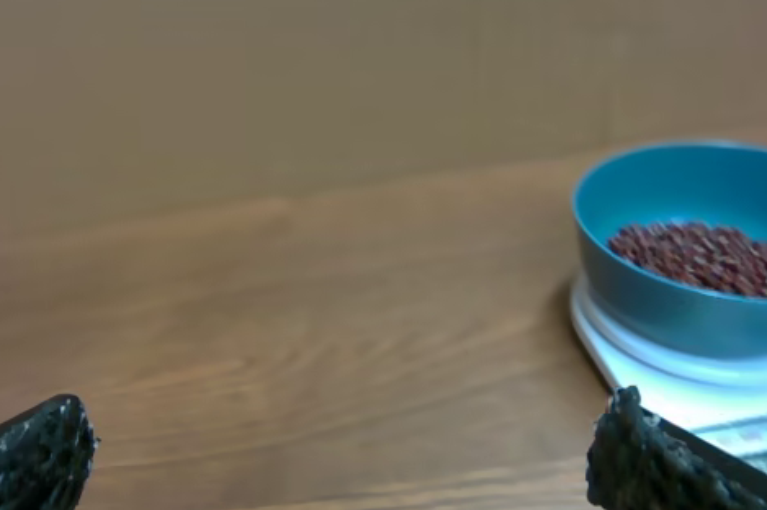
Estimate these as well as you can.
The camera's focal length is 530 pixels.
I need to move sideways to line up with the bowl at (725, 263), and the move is 232 millimeters to the right.
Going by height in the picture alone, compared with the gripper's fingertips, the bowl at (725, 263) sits higher.
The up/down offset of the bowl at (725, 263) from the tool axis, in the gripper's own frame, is 86 millimeters down.
